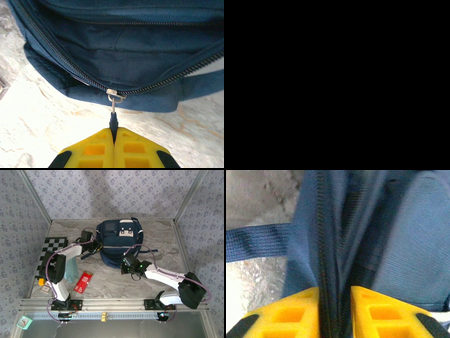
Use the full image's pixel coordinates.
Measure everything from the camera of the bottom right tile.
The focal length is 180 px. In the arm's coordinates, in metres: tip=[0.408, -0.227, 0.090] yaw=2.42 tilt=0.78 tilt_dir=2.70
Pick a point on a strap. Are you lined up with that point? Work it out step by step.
Strap: pixel (232, 245)
Going straight down, the gripper lands at: (275, 257)
Offset right in the image ≈ -0.031 m
Offset up in the image ≈ 0.018 m
Image right, in the arm's axes = (cos(yaw), sin(yaw)) = (cos(2.42), sin(2.42)) = (-0.751, 0.661)
Image up, in the arm's axes = (-sin(yaw), cos(yaw)) = (-0.661, -0.751)
Move = offset right · image right + offset up · image up = -0.031 · (-0.751, 0.661) + 0.018 · (-0.661, -0.751) = (0.011, -0.034) m
New position = tip + move = (0.408, -0.227) + (0.011, -0.034) = (0.419, -0.261) m
Length of the move = √(0.011² + (-0.034)²) = 0.036 m
Lined up (within 0.02 m)? 0.036 ≥ 0.02, so no
